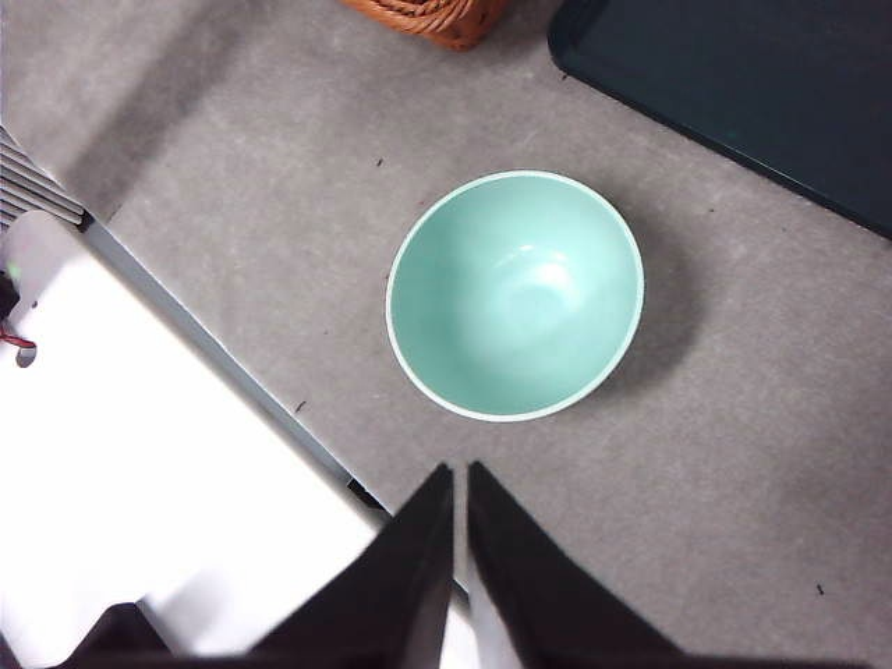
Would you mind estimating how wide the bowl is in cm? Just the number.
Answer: 12.4
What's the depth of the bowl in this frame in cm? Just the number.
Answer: 34.2
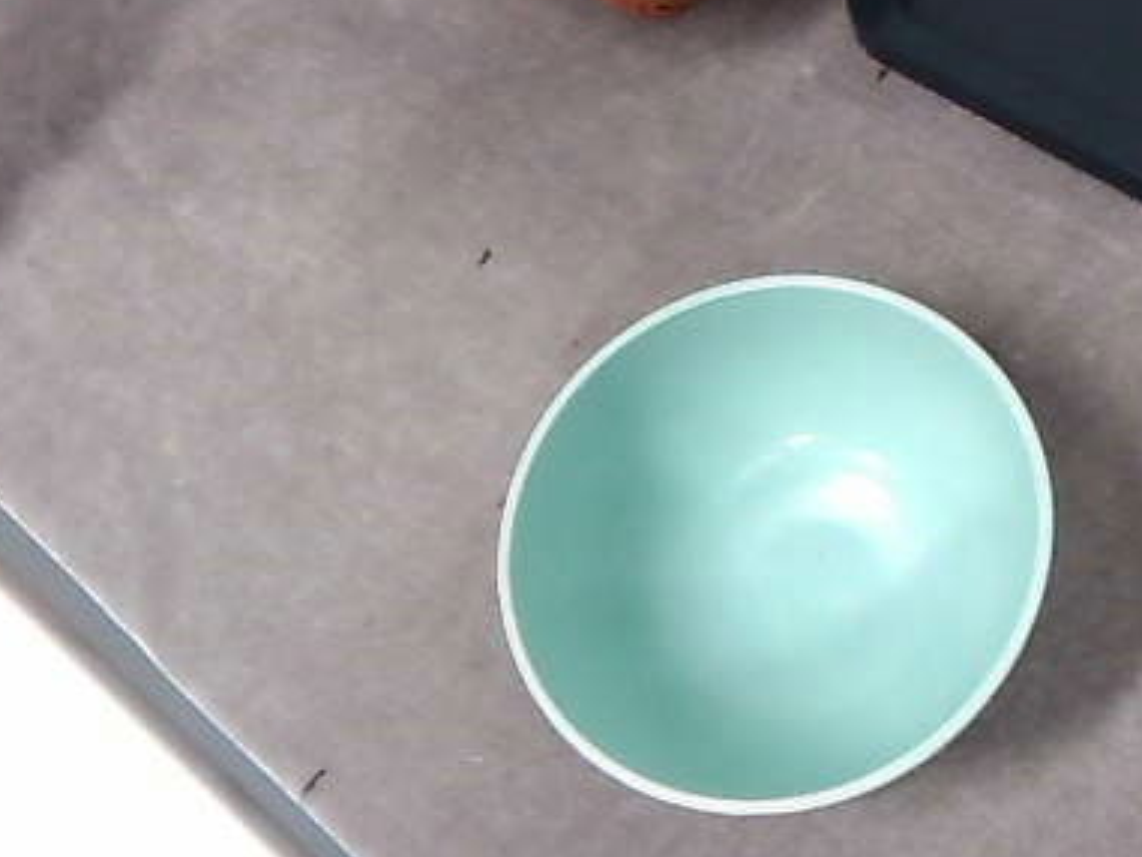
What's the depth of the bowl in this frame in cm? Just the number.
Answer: 34.2
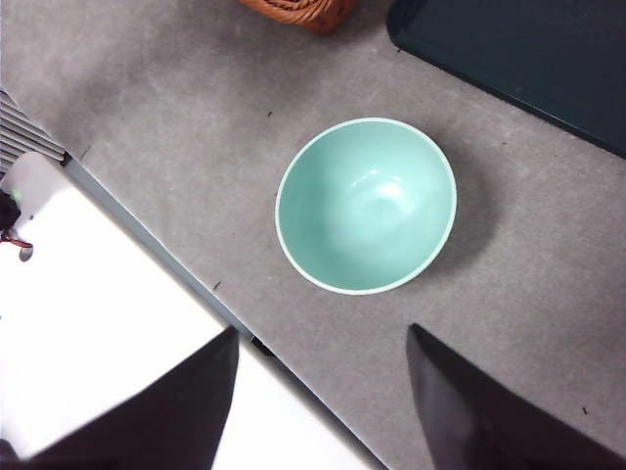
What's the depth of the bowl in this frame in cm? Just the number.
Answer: 34.2
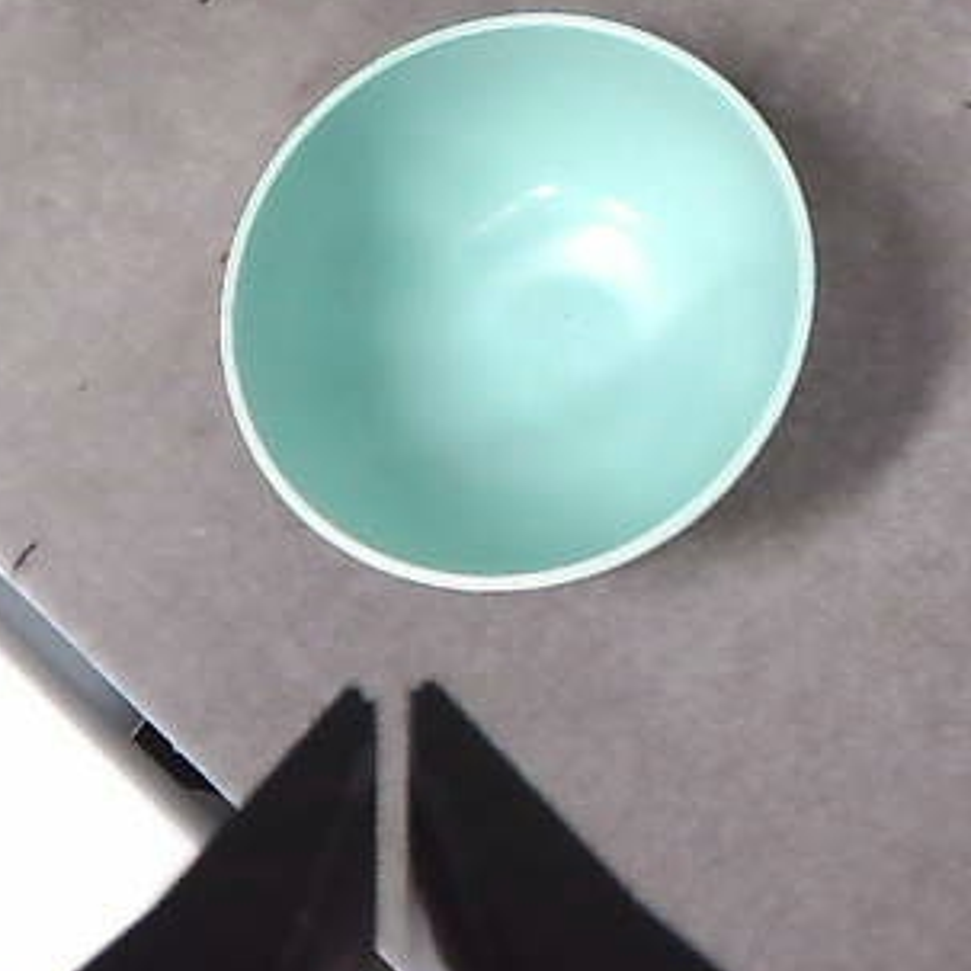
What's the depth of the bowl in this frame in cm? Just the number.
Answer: 34.2
